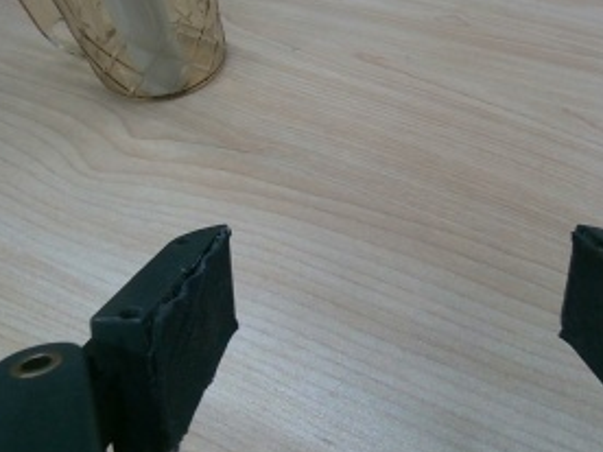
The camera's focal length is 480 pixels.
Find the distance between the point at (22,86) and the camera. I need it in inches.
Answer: about 10.7 in
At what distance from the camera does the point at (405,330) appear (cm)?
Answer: about 16.9 cm
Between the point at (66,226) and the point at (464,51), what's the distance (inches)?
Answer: about 8.7 in
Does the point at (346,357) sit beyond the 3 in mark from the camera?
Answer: yes
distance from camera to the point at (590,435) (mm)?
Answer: about 141 mm
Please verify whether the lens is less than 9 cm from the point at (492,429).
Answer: no
